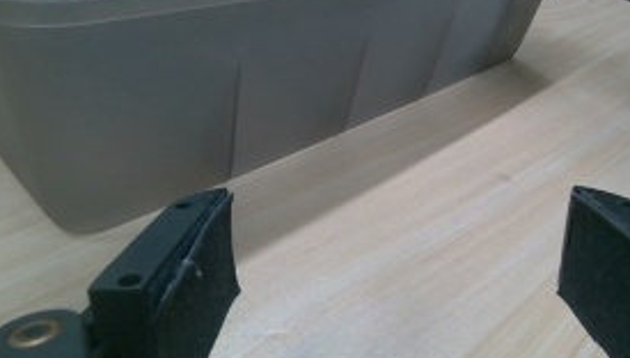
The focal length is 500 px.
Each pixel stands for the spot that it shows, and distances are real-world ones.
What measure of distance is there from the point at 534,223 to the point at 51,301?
16.8cm

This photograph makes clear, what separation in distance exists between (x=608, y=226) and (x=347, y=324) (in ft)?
0.281

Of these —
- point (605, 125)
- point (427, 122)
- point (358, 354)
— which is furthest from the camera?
point (605, 125)

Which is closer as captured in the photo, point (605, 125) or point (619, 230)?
point (619, 230)

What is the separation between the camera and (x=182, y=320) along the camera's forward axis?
75mm

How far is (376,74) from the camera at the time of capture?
204mm

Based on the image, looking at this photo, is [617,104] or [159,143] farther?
[617,104]

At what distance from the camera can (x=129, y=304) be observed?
6.6cm

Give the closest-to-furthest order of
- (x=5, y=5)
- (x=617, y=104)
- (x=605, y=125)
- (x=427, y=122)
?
(x=5, y=5), (x=427, y=122), (x=605, y=125), (x=617, y=104)

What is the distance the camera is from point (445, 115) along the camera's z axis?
0.803ft

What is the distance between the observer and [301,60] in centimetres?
16.7

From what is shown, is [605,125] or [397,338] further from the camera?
[605,125]

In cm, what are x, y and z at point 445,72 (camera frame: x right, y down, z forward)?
(6.7, -5.4, 25.0)

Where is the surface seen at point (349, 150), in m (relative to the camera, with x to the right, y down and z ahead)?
(0.015, -0.012, 0.210)

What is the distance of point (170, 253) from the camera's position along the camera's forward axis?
75mm

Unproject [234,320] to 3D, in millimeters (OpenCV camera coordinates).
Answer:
(-22, 40, 142)

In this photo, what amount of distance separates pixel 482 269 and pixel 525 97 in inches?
5.74

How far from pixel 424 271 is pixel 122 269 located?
116 millimetres

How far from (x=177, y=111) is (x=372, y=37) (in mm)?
80

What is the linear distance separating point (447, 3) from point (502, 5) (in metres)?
0.057

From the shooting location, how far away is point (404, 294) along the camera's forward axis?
0.157 m

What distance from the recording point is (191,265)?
0.256 ft

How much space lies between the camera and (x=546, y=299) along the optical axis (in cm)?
16.3
